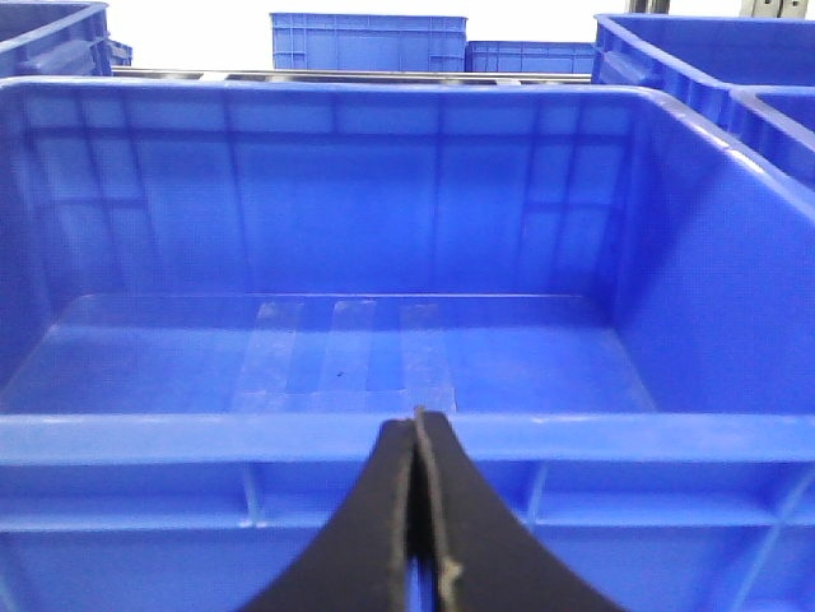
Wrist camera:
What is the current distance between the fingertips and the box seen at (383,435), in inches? 0.7
